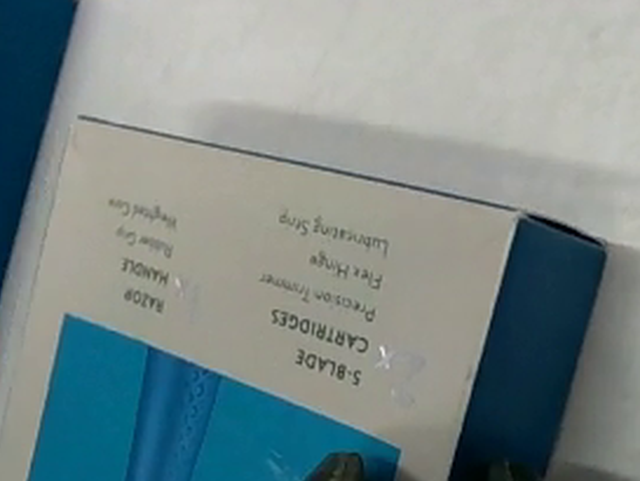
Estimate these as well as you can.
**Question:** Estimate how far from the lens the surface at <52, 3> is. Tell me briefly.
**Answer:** It's roughly 26 cm from the lens.

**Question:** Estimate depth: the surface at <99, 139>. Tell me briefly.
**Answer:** It's roughly 19 cm from the lens.

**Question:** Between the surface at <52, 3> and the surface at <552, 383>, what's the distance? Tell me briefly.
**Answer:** The distance is about 18 cm.

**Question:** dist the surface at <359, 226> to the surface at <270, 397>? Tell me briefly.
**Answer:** Best guess: 3 cm.

